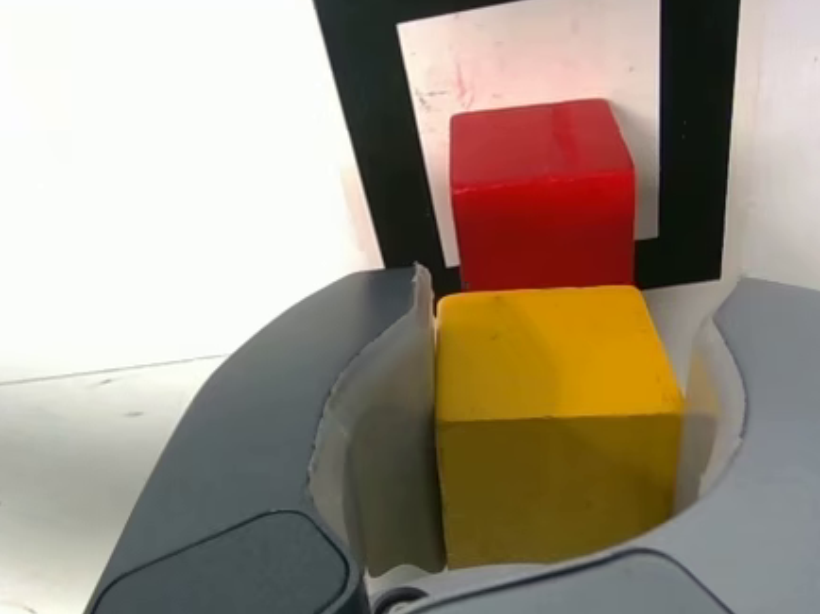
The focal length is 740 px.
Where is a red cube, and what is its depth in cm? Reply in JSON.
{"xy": [545, 191], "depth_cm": 15.8}
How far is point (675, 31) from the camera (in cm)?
17.3
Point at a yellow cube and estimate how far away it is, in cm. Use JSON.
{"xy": [554, 422], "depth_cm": 11.1}
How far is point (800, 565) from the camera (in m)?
0.059
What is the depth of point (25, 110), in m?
0.189
